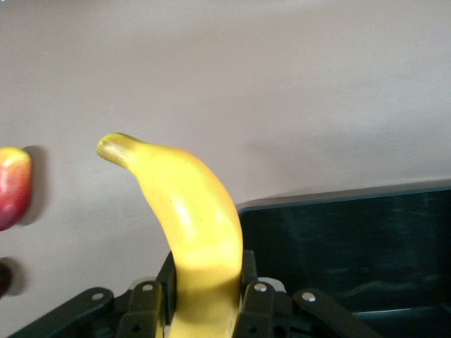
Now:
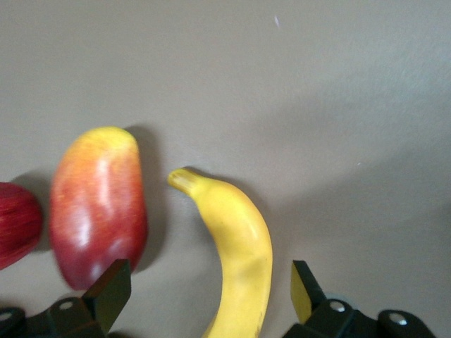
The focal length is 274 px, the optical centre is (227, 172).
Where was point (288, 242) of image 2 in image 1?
[105, 221]
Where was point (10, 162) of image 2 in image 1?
out of view
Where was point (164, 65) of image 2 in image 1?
[54, 116]
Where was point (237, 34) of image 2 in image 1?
[93, 107]
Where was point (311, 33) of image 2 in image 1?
[129, 114]
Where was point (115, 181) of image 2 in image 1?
[8, 176]
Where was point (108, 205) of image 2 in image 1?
[2, 187]
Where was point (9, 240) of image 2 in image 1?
out of view
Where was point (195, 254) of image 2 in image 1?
[57, 220]
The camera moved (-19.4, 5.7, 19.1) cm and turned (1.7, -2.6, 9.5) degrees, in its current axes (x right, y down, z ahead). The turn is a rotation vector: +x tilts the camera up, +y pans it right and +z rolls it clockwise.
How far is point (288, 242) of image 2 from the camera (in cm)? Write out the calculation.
Match in image 1: (105, 221)
Lens distortion: small
Corrected for the turn = (105, 221) rotated by (-1.7, 2.6, -9.5) degrees = (129, 247)
Shift in x = 129 − 288 = -159 px
Pixels from centre = 129 − 227 = -98 px
Depth = (focal length × move right − pixels from centre × move ahead) / shift = (274 × (-19.4) − (-98) × 19.1) / (-159) = (-5315.6 − (-1871.8)) / (-159) = -3443.8 / (-159) = 21.7 cm
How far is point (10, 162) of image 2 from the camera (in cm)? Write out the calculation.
Match in image 1: out of view, so can't triangulate
Depth by eye ≈ 23.9 cm
